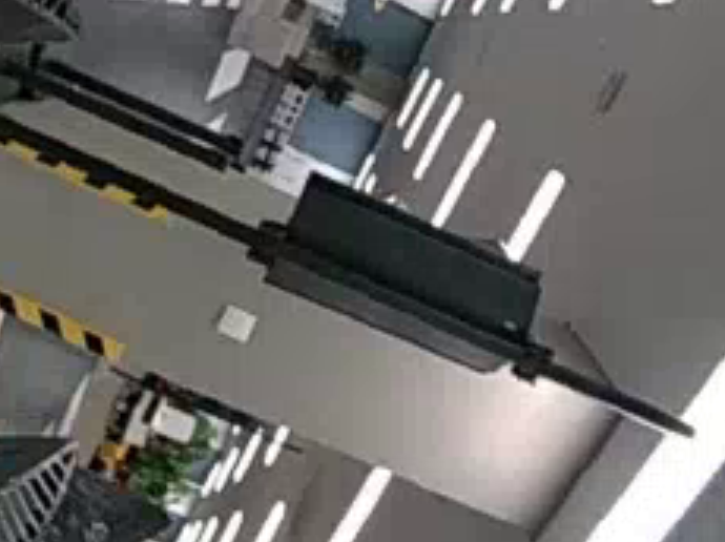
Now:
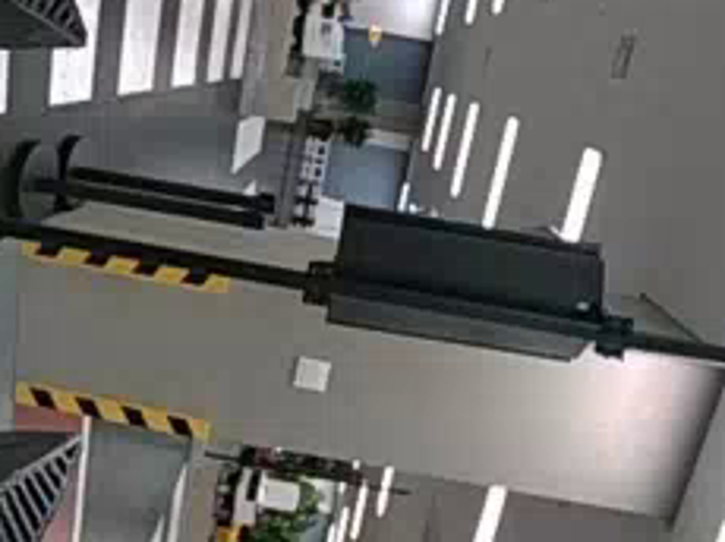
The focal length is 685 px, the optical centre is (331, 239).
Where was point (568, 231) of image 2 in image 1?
[515, 245]
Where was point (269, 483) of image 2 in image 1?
[167, 410]
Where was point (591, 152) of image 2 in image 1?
[555, 175]
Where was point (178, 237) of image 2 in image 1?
[135, 159]
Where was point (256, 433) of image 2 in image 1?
[168, 368]
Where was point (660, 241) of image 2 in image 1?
[596, 276]
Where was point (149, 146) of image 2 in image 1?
[128, 55]
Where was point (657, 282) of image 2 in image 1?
[586, 316]
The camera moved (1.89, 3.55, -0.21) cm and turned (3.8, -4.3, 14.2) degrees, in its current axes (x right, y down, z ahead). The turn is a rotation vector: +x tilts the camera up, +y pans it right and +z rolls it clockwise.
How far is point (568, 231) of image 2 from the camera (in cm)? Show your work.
Same point in image 1: (515, 245)
Lens distortion: small
Corrected for the turn = (515, 245) rotated by (-3.8, 4.3, -14.2) degrees = (572, 238)
Shift in y = 238 - 231 = 7 px, too small to triangulate
Estimated depth: about 452.2 cm
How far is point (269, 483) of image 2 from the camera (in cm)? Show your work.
Same point in image 1: (167, 410)
Lens distortion: small
Corrected for the turn = (167, 410) rotated by (-3.8, 4.3, -14.2) degrees = (270, 485)
Shift in y = 485 - 483 = 2 px, too small to triangulate
Estimated depth: about 939.1 cm
